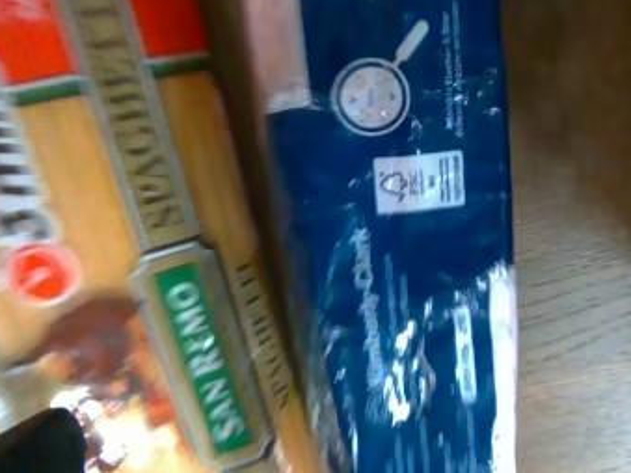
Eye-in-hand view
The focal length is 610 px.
Input: what is distance of the surface at (131, 283) to the camera
A) 62.4 cm B) 34.4 cm C) 19.0 cm
Output: C
Input: Which is farther out, the surface at (369, 349) or the surface at (105, 280)?
A) the surface at (105, 280) B) the surface at (369, 349)
Output: A
Input: How far away does the surface at (397, 151) sit from the point where this was shot?
A) 25.7 cm B) 14.1 cm C) 46.9 cm D) 85.5 cm
Output: B
